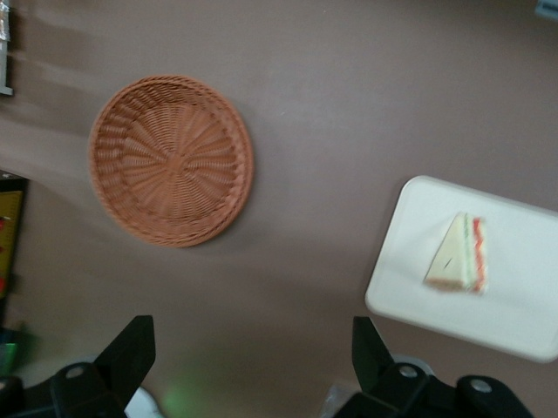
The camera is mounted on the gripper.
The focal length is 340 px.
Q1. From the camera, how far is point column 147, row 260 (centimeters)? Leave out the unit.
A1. 66.9

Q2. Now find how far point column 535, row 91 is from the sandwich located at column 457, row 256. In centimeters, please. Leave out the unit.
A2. 30.7

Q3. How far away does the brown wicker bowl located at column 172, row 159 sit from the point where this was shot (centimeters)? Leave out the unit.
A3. 62.1

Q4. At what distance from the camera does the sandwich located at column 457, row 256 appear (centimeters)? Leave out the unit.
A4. 60.9

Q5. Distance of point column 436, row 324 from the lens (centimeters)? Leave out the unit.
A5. 63.8

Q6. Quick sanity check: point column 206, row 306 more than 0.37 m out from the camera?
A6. yep

